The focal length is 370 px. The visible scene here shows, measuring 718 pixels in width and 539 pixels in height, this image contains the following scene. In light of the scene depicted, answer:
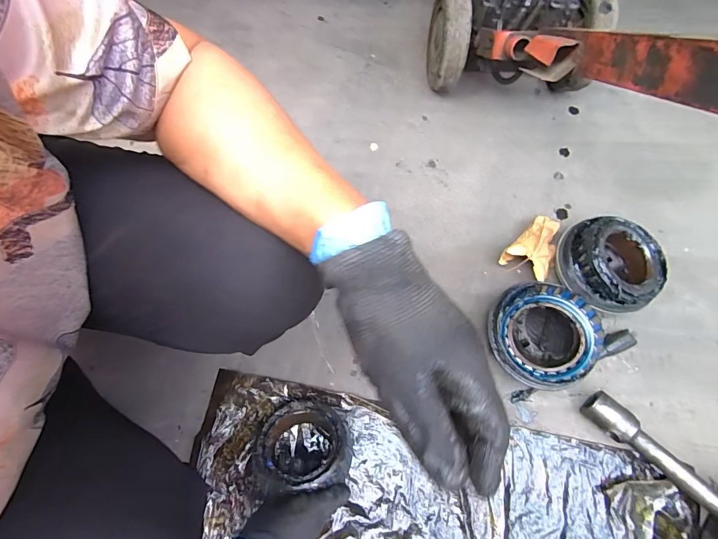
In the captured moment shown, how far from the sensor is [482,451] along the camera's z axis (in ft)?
0.708

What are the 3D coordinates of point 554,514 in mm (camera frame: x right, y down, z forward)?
(286, 358, 545)

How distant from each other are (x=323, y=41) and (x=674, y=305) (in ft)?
2.921

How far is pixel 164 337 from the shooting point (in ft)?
1.028

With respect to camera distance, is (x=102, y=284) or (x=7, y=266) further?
(x=102, y=284)

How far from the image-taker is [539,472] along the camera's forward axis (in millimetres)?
562

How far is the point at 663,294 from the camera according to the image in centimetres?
65.3

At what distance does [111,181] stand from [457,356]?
28.9 cm

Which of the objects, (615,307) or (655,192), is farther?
(655,192)

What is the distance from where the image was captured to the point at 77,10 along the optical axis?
0.202 meters

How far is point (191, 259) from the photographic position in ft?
0.876

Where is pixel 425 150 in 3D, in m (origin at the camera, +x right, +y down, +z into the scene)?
(0.132, -0.238, 0.748)

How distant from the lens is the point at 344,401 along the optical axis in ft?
1.934

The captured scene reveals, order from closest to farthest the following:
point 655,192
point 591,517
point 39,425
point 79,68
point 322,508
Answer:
point 79,68 → point 39,425 → point 322,508 → point 591,517 → point 655,192

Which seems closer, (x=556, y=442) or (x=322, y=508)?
(x=322, y=508)

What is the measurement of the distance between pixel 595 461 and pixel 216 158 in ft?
2.174

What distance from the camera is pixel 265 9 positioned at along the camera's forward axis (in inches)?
35.40

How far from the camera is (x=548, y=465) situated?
1.859 feet

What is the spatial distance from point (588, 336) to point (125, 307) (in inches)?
21.46

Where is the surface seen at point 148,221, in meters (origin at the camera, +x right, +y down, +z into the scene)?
(-0.152, -0.035, 0.270)

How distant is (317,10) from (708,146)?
890mm

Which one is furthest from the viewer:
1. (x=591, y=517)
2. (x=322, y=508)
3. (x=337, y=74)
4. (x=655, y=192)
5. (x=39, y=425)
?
(x=337, y=74)

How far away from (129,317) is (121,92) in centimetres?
16.6
